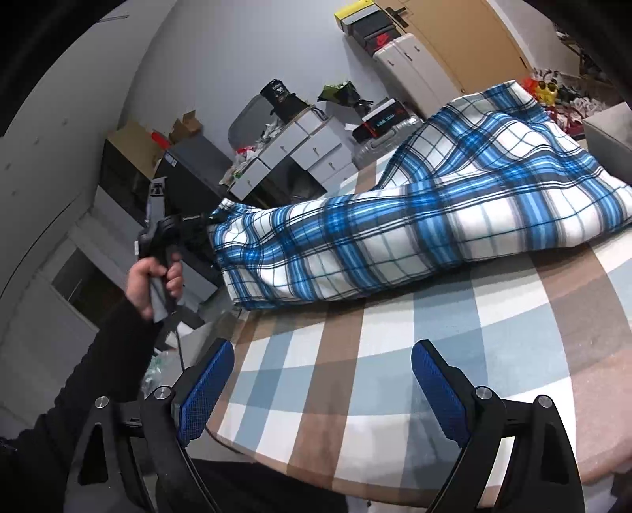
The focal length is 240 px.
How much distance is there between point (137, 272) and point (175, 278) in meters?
0.064

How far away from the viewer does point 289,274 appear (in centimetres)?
28.1

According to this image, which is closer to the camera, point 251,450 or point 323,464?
point 323,464

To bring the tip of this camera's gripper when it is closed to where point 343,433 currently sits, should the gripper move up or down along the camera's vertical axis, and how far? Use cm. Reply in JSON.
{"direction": "down", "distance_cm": 12.0}

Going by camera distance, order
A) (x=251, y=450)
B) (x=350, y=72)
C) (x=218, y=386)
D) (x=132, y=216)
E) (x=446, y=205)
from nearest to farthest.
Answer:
(x=218, y=386), (x=446, y=205), (x=251, y=450), (x=350, y=72), (x=132, y=216)

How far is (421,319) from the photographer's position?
224mm

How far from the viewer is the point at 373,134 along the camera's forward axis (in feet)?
3.584

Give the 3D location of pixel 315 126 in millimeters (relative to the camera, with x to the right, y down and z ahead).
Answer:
(-52, -920, 1331)

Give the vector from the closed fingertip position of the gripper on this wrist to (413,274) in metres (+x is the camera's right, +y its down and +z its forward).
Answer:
(0.084, -0.036, 0.091)

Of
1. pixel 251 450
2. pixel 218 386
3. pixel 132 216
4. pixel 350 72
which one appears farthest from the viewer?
pixel 132 216

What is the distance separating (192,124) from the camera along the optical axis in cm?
163.4

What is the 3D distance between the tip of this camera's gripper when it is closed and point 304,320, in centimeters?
23.5

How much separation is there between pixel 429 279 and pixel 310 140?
1.430m

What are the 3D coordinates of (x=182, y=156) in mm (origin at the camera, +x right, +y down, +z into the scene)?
(-1166, -961, 1584)

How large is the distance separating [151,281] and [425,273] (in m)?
0.362

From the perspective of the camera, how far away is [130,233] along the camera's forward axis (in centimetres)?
229.5

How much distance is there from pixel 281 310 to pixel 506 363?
0.355 m

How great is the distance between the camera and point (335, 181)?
5.199 ft

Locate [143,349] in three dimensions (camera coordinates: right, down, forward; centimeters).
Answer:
(-27.4, 11.6, 28.1)

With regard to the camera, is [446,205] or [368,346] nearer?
[446,205]

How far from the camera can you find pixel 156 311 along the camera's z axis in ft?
0.983

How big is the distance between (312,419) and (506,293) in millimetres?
236

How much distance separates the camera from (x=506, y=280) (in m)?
0.175

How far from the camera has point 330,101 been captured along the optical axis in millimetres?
1347

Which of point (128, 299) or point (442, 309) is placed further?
point (128, 299)

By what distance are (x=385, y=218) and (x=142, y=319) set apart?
349mm

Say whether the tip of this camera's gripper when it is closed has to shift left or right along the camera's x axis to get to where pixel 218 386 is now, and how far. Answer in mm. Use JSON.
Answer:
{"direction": "left", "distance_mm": 47}
